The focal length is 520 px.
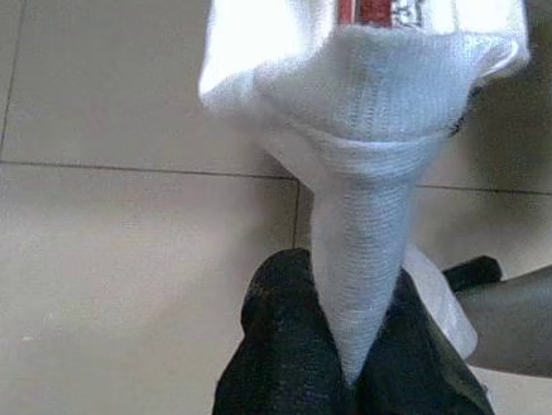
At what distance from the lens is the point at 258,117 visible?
6.9cm

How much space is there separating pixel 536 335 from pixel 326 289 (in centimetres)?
34.2

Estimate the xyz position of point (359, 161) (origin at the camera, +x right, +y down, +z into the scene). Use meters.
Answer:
(0.009, -0.005, 0.057)

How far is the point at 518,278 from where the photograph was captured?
1.257 ft

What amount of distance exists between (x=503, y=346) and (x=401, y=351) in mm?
363

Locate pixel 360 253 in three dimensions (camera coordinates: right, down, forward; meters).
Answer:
(0.010, 0.005, 0.060)

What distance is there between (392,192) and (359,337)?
19 mm

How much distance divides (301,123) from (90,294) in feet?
2.830

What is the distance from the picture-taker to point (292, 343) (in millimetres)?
64

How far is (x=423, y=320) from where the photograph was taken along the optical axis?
6.9 cm

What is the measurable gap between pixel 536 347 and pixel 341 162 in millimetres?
356

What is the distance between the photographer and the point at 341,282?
0.062m

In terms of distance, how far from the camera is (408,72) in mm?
55

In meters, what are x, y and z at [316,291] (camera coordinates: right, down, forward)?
(0.005, 0.012, 0.069)

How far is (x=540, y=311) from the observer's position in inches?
13.58

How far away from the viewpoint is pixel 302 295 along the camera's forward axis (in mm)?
71

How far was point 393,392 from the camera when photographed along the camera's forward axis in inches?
2.27
